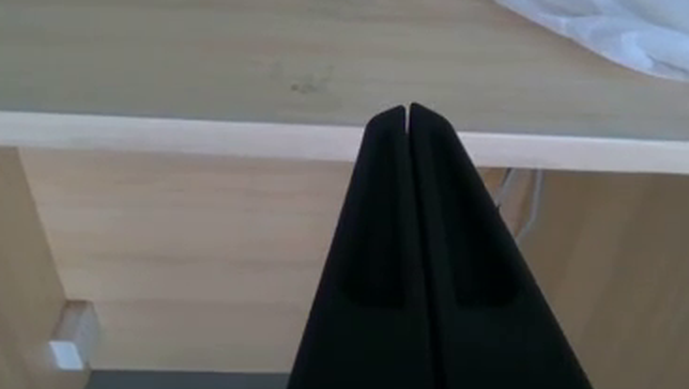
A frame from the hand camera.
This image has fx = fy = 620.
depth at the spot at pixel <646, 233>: 0.565 m
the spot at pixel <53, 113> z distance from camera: 0.258 m
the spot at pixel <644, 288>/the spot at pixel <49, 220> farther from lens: the spot at pixel <49, 220>
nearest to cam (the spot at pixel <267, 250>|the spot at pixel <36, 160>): the spot at pixel <36, 160>
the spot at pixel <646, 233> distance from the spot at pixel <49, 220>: 0.806 m
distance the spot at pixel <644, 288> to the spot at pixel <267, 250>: 0.574 m
